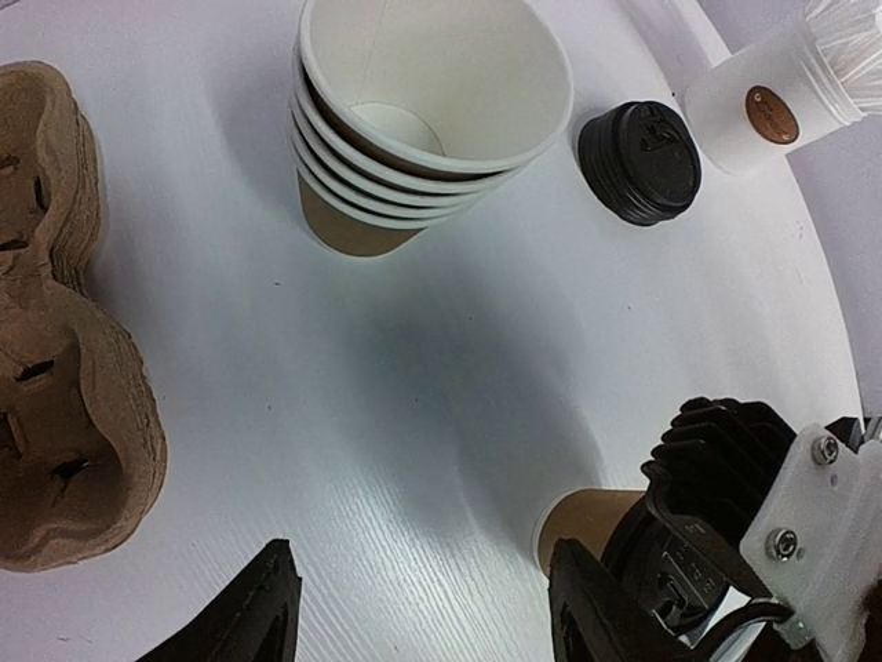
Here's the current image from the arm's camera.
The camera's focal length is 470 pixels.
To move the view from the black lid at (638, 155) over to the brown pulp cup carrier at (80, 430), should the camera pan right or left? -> Left
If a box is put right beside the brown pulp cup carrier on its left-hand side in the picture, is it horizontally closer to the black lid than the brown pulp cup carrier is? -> No
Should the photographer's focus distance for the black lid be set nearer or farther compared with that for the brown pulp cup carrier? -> Farther
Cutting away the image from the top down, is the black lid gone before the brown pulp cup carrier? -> Yes
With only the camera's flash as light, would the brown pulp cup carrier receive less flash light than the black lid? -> No
